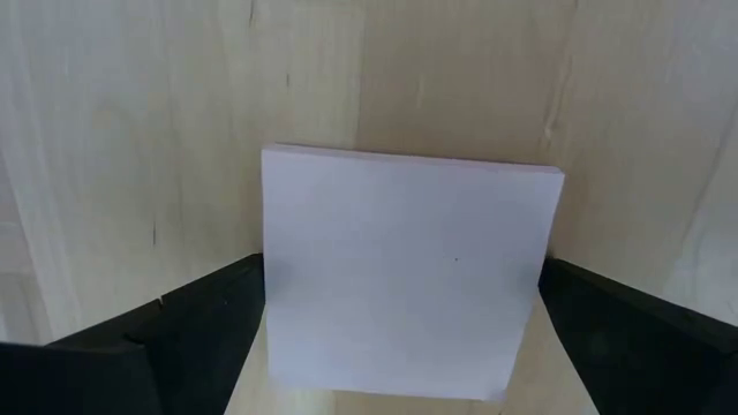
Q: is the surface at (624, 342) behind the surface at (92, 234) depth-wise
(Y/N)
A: N.
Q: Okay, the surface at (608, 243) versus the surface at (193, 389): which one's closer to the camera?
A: The surface at (193, 389).
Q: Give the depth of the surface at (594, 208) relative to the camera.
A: Approx. 100 mm.
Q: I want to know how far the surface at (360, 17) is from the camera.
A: Approx. 84 mm.
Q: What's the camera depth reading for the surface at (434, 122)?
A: Approx. 92 mm.
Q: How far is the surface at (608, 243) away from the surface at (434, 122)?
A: Approx. 60 mm.
